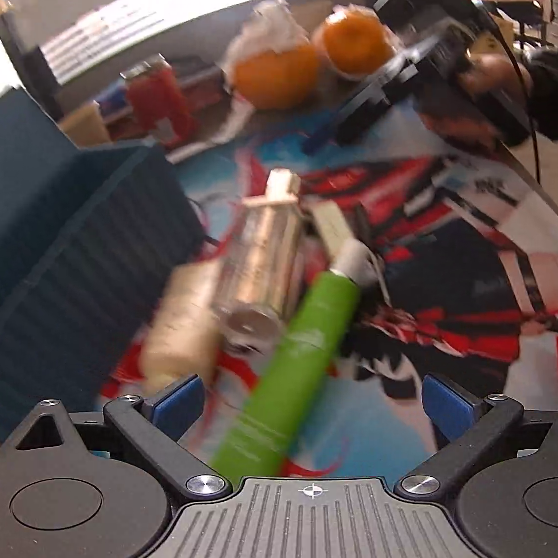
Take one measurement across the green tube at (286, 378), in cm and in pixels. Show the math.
Real size ≈ 2.8 cm
Opposite edges: (267, 367), (317, 396)
Size in the image = √((317 - 267)² + (396 - 367)²) = 58 px
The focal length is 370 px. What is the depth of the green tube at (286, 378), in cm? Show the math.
Depth = focal length · real size / size in the image = 370 · 2.8 / 58 = 17.9 cm
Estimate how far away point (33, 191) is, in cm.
22.4
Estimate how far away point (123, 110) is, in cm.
46.8
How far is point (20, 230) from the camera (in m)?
0.219
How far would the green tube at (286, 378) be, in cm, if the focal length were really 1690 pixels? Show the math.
Depth = focal length · real size / size in the image = 1690 · 2.8 / 58 = 81.6 cm
